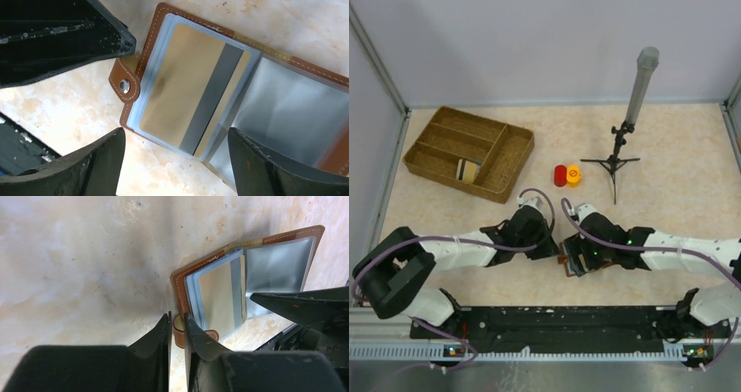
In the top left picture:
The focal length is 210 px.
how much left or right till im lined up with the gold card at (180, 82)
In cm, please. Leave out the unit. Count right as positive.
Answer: 0.3
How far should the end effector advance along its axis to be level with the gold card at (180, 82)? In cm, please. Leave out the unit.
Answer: 2.9
